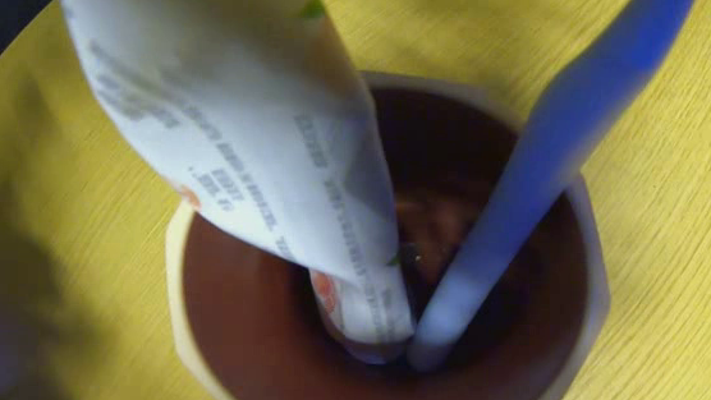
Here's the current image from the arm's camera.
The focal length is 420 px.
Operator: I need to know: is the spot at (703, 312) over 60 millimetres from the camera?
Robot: Yes
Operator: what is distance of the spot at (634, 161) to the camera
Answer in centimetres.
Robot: I'd estimate 15.0 centimetres.
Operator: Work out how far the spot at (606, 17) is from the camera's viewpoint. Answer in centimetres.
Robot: Depth: 17.3 centimetres.
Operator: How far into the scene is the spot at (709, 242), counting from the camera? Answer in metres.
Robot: It's about 0.132 metres away.
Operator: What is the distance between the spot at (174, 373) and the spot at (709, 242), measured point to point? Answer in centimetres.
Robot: ~25.3 centimetres
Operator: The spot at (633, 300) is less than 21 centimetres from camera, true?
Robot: Yes
